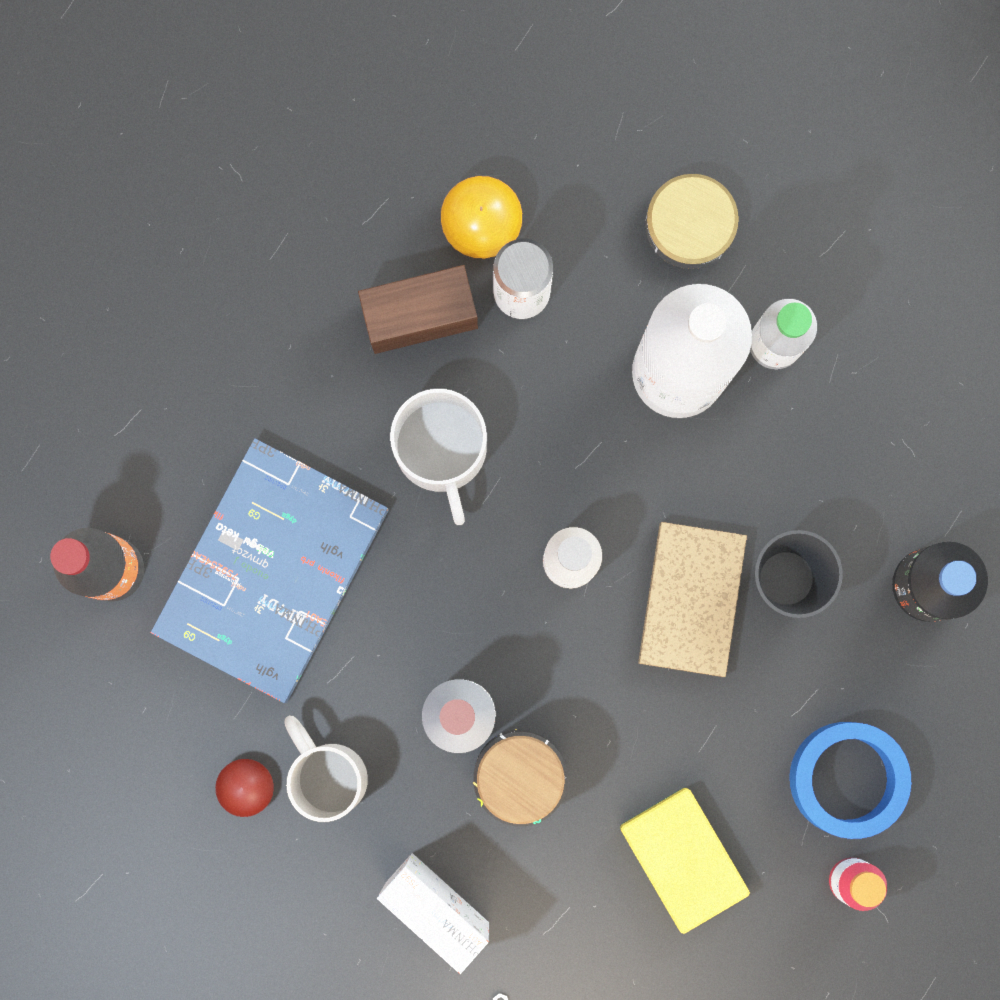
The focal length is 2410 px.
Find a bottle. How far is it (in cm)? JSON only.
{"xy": [97, 565], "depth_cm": 207.7}
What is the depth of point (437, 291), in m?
2.197
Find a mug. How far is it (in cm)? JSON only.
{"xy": [323, 777], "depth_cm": 223.4}
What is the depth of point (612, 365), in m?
2.268
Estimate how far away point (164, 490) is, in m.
2.258
